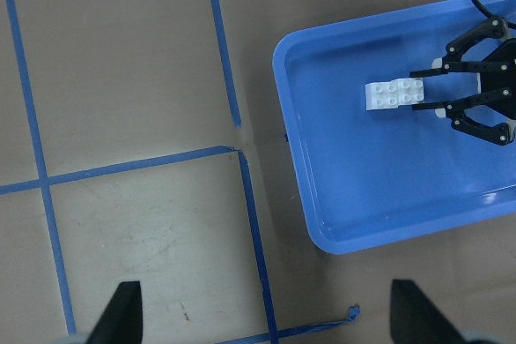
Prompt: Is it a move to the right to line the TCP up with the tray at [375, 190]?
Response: yes

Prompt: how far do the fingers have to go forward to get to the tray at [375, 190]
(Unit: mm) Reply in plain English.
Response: Depth-wise, along the approach, the tray at [375, 190] lies in front of the fingers by 349 millimeters.

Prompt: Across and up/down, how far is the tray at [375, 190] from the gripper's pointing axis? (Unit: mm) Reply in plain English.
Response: To center the tray at [375, 190] on the tool axis, the gripper moves 159 millimeters right and 47 millimeters down.

